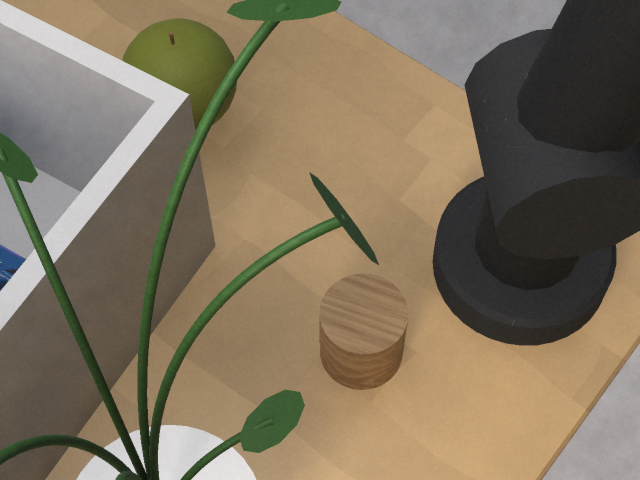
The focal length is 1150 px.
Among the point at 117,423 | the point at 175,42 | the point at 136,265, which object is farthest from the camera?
the point at 175,42

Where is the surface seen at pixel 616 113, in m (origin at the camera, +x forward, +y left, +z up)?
(0.547, -0.142, 0.060)

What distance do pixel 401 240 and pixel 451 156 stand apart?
0.251 ft

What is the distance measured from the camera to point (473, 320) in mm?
720

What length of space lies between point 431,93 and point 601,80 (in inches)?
11.75

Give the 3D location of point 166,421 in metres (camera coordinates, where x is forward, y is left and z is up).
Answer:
(0.705, 0.094, -0.112)

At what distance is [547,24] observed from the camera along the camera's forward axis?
197.5 centimetres

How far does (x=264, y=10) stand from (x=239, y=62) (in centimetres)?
2.1

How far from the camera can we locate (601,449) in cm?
160.7

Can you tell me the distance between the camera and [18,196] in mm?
415

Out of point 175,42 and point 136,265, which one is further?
point 175,42

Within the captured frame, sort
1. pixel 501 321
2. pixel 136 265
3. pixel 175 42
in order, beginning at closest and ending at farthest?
pixel 136 265 → pixel 501 321 → pixel 175 42

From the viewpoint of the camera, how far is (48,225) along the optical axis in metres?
0.769

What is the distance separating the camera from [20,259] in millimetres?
708

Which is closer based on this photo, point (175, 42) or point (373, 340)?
point (373, 340)

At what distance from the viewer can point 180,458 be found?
0.598m

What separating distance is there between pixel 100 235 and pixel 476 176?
296 mm

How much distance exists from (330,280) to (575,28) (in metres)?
0.279

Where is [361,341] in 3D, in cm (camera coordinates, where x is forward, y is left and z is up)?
(66.9, -2.4, -5.9)

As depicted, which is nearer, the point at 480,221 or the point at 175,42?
the point at 480,221

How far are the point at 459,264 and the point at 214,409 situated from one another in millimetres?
177

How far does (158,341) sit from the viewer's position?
0.731 metres

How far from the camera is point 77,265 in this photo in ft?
1.940
